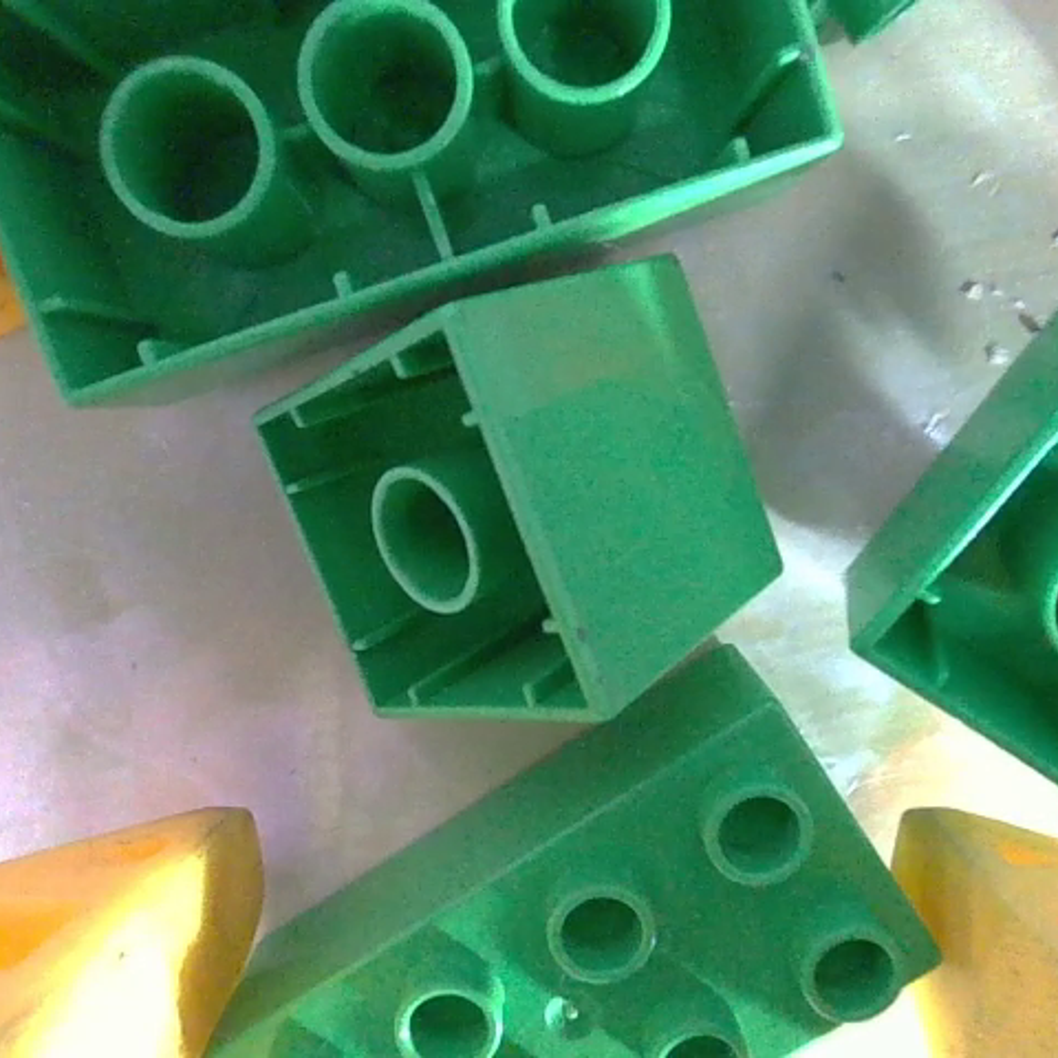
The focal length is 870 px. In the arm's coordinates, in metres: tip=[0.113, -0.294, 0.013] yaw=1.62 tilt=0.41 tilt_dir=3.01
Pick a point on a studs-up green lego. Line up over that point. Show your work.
Studs-up green lego: at (607, 882)
Going straight down, the gripper lands at: (572, 799)
Offset right in the picture ≈ 0.001 m
Offset up in the picture ≈ 0.003 m
Picture right, in the arm's axes = (cos(yaw), sin(yaw)) = (cos(1.62), sin(1.62)) = (-0.049, 0.999)
Picture up, in the arm's axes = (-sin(yaw), cos(yaw)) = (-0.999, -0.049)
Move = offset right * picture right + offset up * picture up = 0.001 * (-0.049, 0.999) + 0.003 * (-0.999, -0.049) = (-0.003, 0.001) m
Target = tip + move = (0.113, -0.294) + (-0.003, 0.001) = (0.110, -0.293) m
Length of the move = sqrt((-0.003)^2 + 0.001^2) = 0.003 m
Lined up before moving (within 0.02 m)? 0.003 < 0.02, so yes
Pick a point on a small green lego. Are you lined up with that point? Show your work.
Small green lego: at (519, 486)
Going straight down, the gripper lands at: (572, 799)
Offset right in the picture ≈ -0.006 m
Offset up in the picture ≈ 0.036 m
Picture right, in the arm's axes = (cos(yaw), sin(yaw)) = (cos(1.62), sin(1.62)) = (-0.049, 0.999)
Picture up, in the arm's axes = (-sin(yaw), cos(yaw)) = (-0.999, -0.049)
Move = offset right * picture right + offset up * picture up = -0.006 * (-0.049, 0.999) + 0.036 * (-0.999, -0.049) = (-0.036, -0.008) m
Target = tip + move = (0.113, -0.294) + (-0.036, -0.008) = (0.077, -0.302) m
Length of the move = sqrt((-0.036)^2 + (-0.008)^2) = 0.037 m
Lined up (within 0.02 m)? 0.037 >= 0.02, so no
